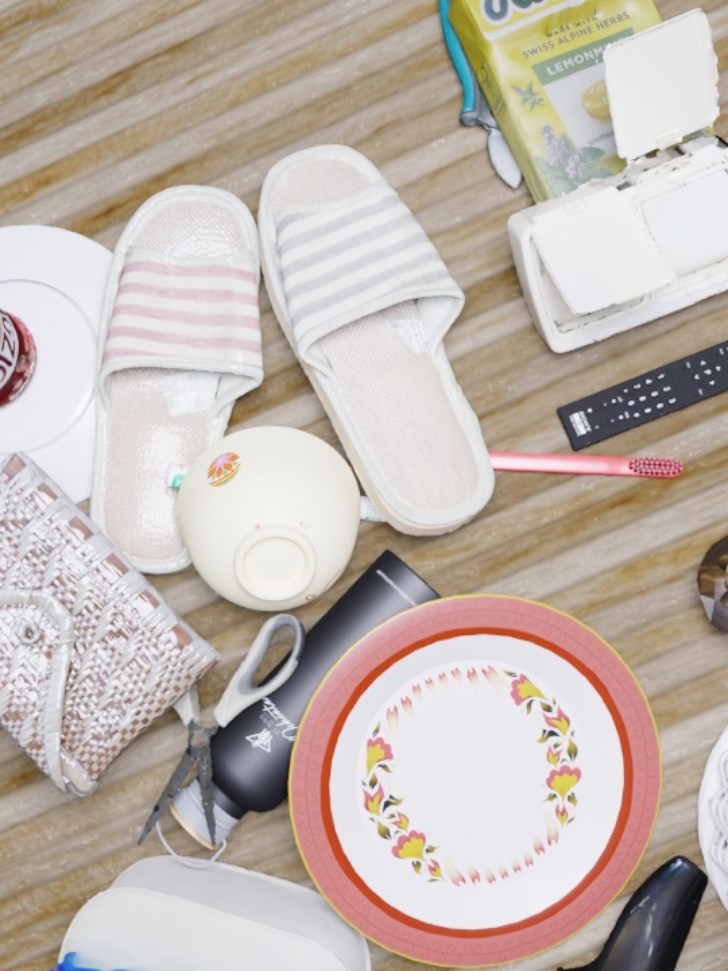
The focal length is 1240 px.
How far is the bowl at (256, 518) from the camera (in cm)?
75.7
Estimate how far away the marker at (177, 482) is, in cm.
79.6
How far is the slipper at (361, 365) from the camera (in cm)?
79.0
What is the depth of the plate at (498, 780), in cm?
75.3
